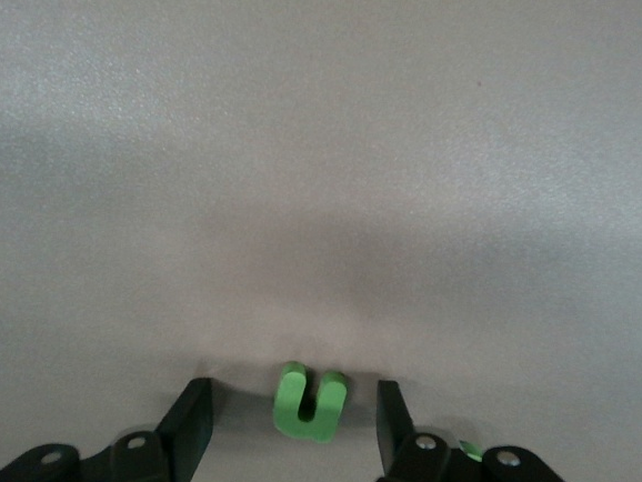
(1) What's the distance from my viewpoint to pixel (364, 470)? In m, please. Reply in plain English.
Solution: From the viewpoint of this photo, pixel (364, 470) is 0.159m away.
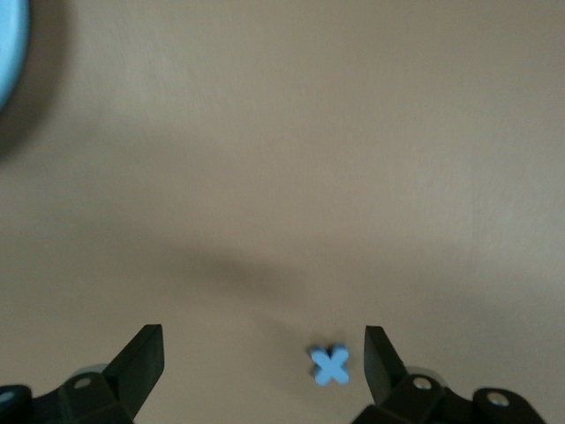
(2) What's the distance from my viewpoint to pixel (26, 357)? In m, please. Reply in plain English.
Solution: From the viewpoint of this photo, pixel (26, 357) is 0.237m away.
